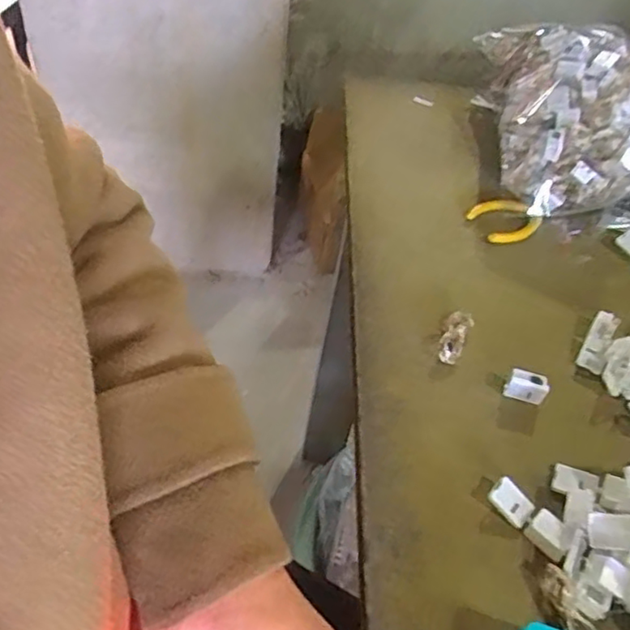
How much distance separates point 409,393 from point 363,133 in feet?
1.04

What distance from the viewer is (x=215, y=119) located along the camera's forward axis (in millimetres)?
1143

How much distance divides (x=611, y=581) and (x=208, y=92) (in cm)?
98.9

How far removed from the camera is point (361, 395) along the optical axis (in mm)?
430

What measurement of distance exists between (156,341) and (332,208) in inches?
41.81

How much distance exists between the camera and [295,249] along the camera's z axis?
60.91 inches

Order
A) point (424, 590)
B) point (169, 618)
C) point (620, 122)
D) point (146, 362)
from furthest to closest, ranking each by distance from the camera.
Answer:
point (620, 122) > point (424, 590) > point (146, 362) > point (169, 618)

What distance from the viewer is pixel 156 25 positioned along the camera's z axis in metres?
1.02

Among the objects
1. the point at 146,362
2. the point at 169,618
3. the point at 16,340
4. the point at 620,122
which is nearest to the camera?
the point at 16,340

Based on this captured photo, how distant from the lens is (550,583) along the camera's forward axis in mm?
345

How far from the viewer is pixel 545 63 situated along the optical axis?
609 millimetres

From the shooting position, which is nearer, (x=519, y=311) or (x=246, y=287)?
(x=519, y=311)

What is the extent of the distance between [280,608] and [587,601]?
189mm

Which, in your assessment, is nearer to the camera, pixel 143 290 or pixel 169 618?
pixel 169 618

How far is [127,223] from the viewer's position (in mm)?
314

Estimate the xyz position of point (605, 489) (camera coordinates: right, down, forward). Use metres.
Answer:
(0.181, 0.109, 0.387)

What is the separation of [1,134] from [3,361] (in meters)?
0.06

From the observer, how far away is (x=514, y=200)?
56.1cm

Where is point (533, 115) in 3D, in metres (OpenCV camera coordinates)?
(0.197, -0.179, 0.571)

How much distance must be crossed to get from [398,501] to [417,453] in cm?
3.6

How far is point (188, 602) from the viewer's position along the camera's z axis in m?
0.25

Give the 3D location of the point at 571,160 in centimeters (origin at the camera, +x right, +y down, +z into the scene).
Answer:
(21.7, -13.0, 53.8)

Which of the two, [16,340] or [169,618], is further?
[169,618]
